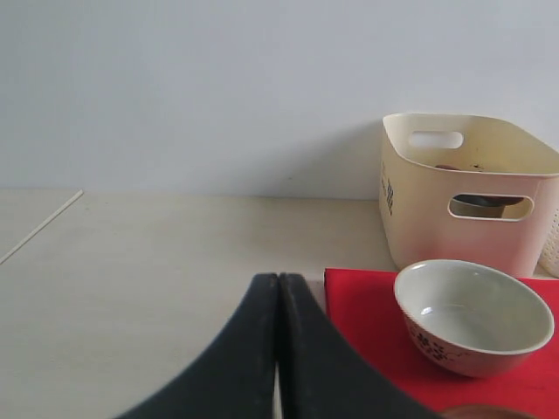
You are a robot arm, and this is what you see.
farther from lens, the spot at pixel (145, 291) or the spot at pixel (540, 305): the spot at pixel (145, 291)
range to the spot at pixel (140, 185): 28.2 inches
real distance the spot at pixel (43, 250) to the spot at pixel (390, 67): 20.9 inches
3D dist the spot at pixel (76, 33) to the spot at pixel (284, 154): 13.7 inches
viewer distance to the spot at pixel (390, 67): 24.2 inches
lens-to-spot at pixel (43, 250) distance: 21.9 inches
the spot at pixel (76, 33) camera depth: 24.6 inches
